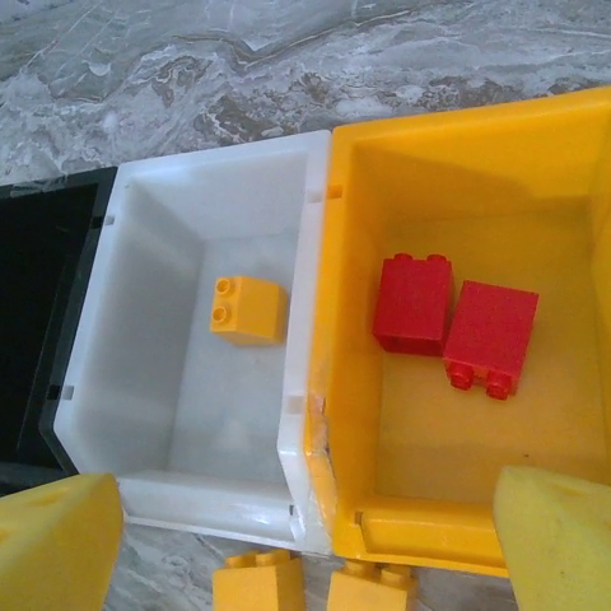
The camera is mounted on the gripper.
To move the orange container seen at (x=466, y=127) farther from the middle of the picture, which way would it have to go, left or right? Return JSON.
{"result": "right"}
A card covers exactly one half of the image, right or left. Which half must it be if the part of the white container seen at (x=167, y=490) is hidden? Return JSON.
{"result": "left"}
